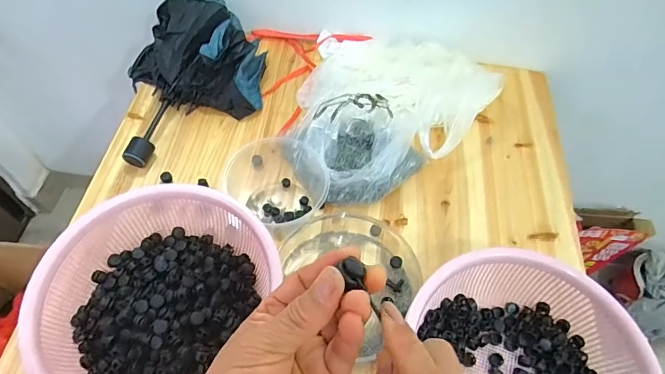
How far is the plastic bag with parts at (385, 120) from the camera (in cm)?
73.3
